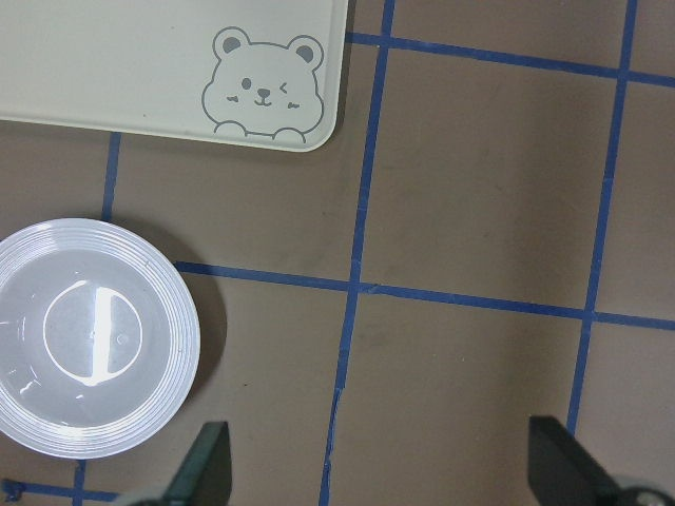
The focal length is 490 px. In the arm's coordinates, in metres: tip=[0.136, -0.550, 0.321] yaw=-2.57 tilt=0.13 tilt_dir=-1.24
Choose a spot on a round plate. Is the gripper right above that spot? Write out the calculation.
Round plate: pixel (99, 324)
Going straight down, the gripper lands at: (343, 315)
Offset right in the image ≈ -0.237 m
Offset up in the image ≈ -0.004 m
Image right, in the arm's axes = (cos(yaw), sin(yaw)) = (cos(-2.57), sin(-2.57)) = (-0.841, -0.541)
Image up, in the arm's axes = (-sin(yaw), cos(yaw)) = (0.541, -0.841)
Move = offset right * image right + offset up * image up = -0.237 * (-0.841, -0.541) + (-0.004) * (0.541, -0.841) = (0.197, 0.132) m
Goal = tip + move = (0.136, -0.550) + (0.197, 0.132) = (0.333, -0.418) m
Distance to move = sqrt(0.197^2 + 0.132^2) = 0.237 m
Lined up (within 0.02 m)? 0.237 >= 0.02, so no
